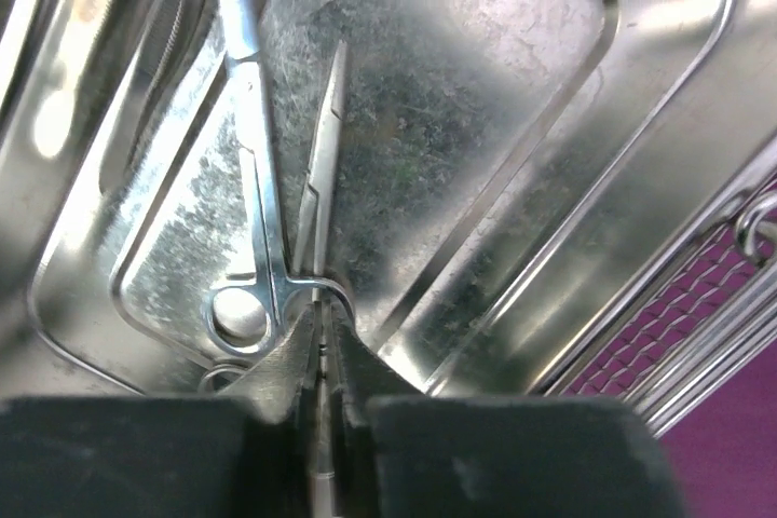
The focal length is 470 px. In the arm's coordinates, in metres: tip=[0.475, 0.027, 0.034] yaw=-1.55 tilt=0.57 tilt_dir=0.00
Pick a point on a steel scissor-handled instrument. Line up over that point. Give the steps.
Steel scissor-handled instrument: at (274, 286)
Going straight down, the gripper lands at: (323, 294)
Gap right in the image ~ -0.017 m
Gap up in the image ~ 0.004 m
Image right, in the arm's axes = (cos(yaw), sin(yaw)) = (cos(-1.55), sin(-1.55)) = (0.021, -1.000)
Image up, in the arm's axes = (-sin(yaw), cos(yaw)) = (1.000, 0.021)
Move = gap right * image right + gap up * image up = -0.017 * (0.021, -1.000) + 0.004 * (1.000, 0.021) = (0.004, 0.017) m
New position = tip + move = (0.475, 0.027) + (0.004, 0.017) = (0.479, 0.044) m
Distance to move = sqrt(0.004**2 + 0.017**2) = 0.017 m
Lined up before moving (within 0.02 m)? 0.017 < 0.02, so yes
